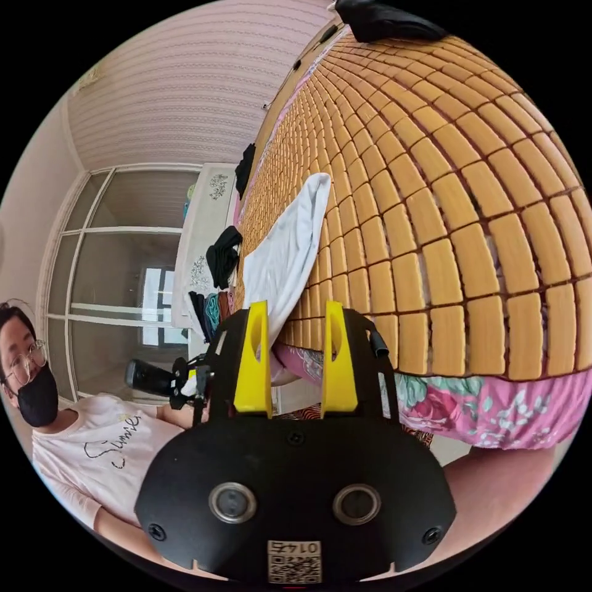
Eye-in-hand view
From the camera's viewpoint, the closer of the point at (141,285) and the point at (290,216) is the point at (290,216).
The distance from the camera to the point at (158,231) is 1.4 m.
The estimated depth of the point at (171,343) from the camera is 1.5 m.
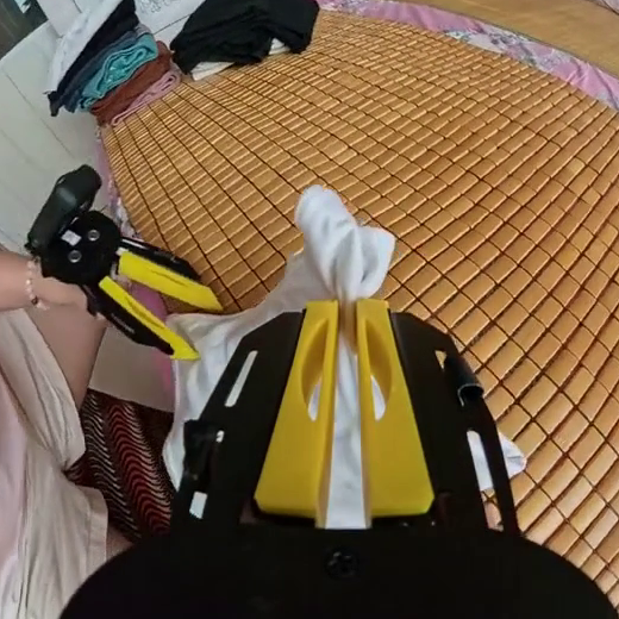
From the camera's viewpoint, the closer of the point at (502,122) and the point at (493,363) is the point at (493,363).
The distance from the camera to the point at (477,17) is 0.6 m.
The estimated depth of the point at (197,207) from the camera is 0.5 m.
